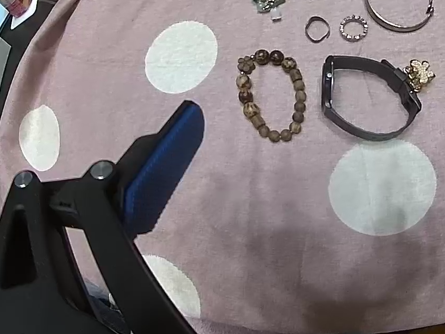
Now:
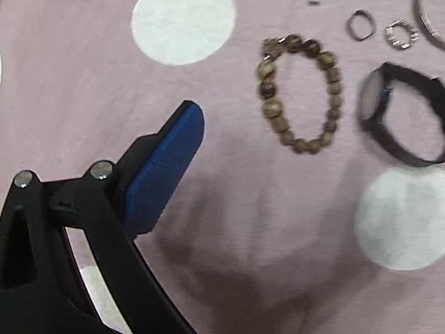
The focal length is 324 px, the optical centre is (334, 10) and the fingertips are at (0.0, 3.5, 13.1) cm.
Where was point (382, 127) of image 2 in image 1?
[333, 110]
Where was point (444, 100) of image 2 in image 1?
[395, 78]
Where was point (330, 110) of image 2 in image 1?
[296, 104]
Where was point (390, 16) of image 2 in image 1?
[344, 14]
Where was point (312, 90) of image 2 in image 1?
[281, 91]
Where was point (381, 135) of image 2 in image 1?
[334, 117]
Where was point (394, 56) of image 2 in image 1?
[350, 47]
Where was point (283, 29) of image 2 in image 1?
[254, 47]
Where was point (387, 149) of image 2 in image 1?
[347, 130]
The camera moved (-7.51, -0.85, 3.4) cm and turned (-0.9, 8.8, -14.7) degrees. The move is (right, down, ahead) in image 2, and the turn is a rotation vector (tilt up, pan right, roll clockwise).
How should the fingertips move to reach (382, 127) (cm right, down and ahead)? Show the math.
Same point in image 1: (333, 110)
Lens distortion: small
Corrected for the turn = (333, 110) rotated by (0.9, -8.8, 14.7) degrees = (258, 96)
Parallax in x = 258 − 382 = -124 px
Pixels from centre = 258 − 334 = -76 px
Depth = (focal length × move right − pixels from centre × move ahead) / parallax = (324 × (-7.51) − (-76) × 3.4) / (-124) = (-2433.24 − (-258.4)) / (-124) = -2174.84 / (-124) = 17.5 cm
Right of the camera ≈ 2.7 cm
Down from the camera ≈ 6.7 cm
From the fingertips = (right, down, depth) − fingertips = (2.7, 6.7, 17.5) − (0.0, 3.5, 13.1) = (2.7, 3.2, 4.4) cm
Would closing now pinch that exact spot? no
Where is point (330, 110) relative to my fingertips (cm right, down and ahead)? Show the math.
Same point in image 1: (296, 104)
Lens distortion: small
Corrected for the turn = (296, 104) rotated by (0.9, -8.8, 14.7) degrees = (222, 82)
Parallax in x = 222 − 330 = -108 px
Pixels from centre = 222 − 334 = -112 px
Depth = (focal length × move right − pixels from centre × move ahead) / parallax = (324 × (-7.51) − (-112) × 3.4) / (-108) = (-2433.24 − (-380.8)) / (-108) = -2052.44 / (-108) = 19.0 cm
Right of the camera ≈ -0.3 cm
Down from the camera ≈ 6.1 cm
From the fingertips = (right, down, depth) − fingertips = (-0.3, 6.1, 19.0) − (0.0, 3.5, 13.1) = (-0.3, 2.6, 5.9) cm
Would closing now pinch that exact spot? no
